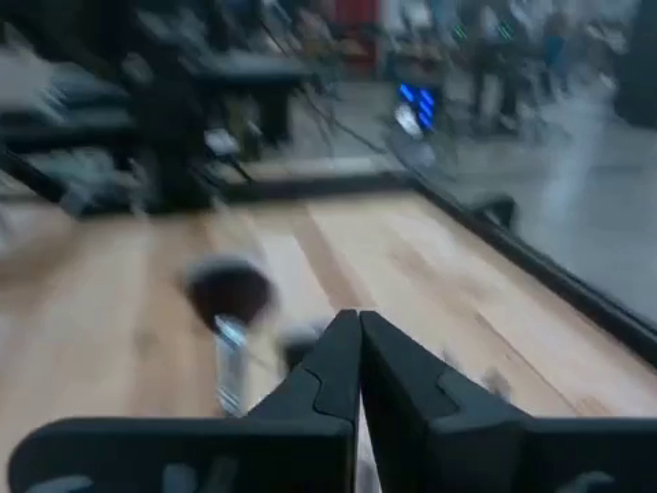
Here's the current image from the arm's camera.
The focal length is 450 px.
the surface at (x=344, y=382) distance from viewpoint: 68 mm.
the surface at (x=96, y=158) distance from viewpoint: 852 mm.
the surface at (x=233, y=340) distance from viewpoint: 226 mm.
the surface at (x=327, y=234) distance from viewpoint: 563 mm.
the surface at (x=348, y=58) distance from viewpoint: 4484 mm.
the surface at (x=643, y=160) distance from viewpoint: 4027 mm.
